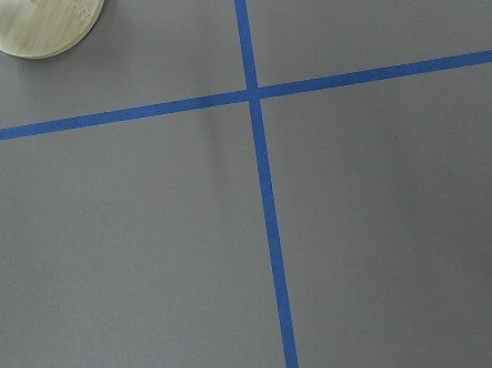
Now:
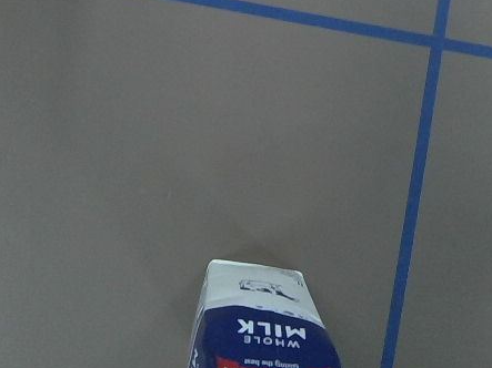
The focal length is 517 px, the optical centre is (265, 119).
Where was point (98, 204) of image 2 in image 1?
[474, 277]
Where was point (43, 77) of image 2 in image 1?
[382, 173]
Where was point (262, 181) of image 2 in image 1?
out of view
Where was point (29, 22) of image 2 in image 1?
[353, 129]
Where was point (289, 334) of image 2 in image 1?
out of view
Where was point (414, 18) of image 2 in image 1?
out of view
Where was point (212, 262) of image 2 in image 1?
out of view
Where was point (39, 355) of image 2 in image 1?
out of view
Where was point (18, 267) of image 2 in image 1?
[421, 357]
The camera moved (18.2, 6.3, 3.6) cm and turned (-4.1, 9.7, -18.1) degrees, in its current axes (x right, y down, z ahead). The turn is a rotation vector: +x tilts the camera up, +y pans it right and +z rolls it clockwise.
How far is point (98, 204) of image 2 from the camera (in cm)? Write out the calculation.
Match in image 1: (474, 277)
Lens distortion: small
With the camera's turn undone = (474, 277) rotated by (4.1, -9.7, 18.1) degrees = (327, 272)
Shift in x = 327 - 98 = 229 px
Pixels from centre = 327 - 265 = 62 px
Depth = (focal length * move right - pixels from centre * move ahead) / shift = (517 * 18.2 - 62 * 3.6) / 229 = (9409.4 - 223.2) / 229 = 9186.2 / 229 = 40.1 cm
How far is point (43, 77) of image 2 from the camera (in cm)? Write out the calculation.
Match in image 1: (382, 173)
Lens distortion: small
With the camera's turn undone = (382, 173) rotated by (4.1, -9.7, 18.1) degrees = (277, 155)
Shift in x = 277 - 43 = 234 px
Pixels from centre = 277 - 265 = 12 px
Depth = (focal length * move right - pixels from centre * move ahead) / shift = (517 * 18.2 - 12 * 3.6) / 234 = (9409.4 - 43.2) / 234 = 9366.2 / 234 = 40.0 cm
